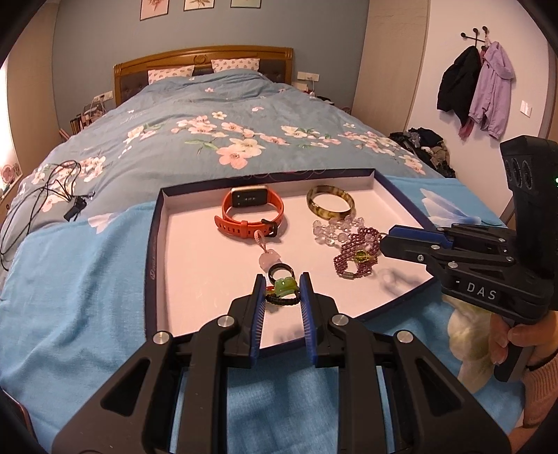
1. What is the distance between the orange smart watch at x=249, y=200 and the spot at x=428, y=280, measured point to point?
200 mm
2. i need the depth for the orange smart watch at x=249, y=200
237 mm
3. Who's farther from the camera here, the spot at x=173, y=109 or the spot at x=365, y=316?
the spot at x=173, y=109
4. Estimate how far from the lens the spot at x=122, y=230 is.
191 mm
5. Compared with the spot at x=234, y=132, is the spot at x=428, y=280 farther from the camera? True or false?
false
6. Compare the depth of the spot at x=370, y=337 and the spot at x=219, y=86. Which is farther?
the spot at x=219, y=86
